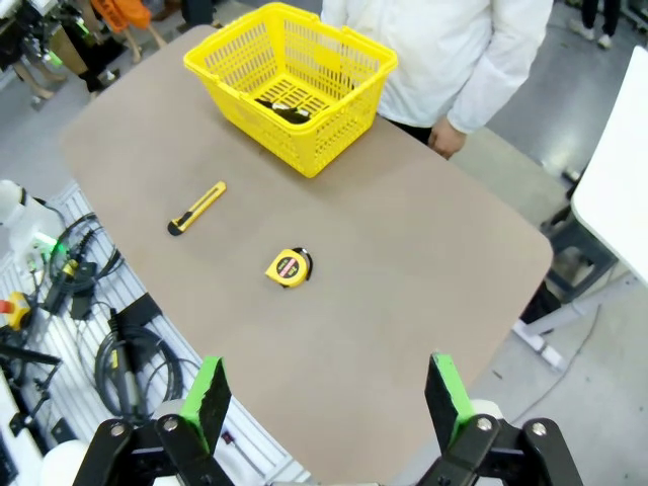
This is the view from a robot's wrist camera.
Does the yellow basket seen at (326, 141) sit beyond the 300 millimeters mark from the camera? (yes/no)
Yes
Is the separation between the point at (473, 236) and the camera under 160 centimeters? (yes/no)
Yes
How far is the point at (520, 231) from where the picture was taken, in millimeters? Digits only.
634
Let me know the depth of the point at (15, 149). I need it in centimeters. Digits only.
215.5
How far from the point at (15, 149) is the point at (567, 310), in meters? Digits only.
3.672
